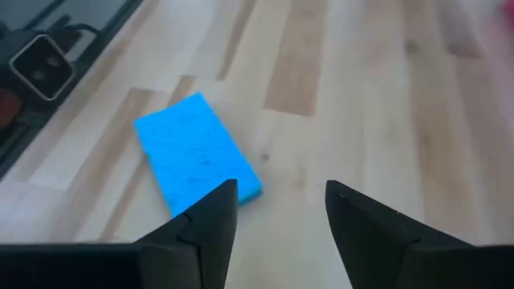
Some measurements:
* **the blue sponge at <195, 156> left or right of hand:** left
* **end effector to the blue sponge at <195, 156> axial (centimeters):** 9.6
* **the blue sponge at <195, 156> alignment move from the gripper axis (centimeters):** left 5.9 / down 2.4
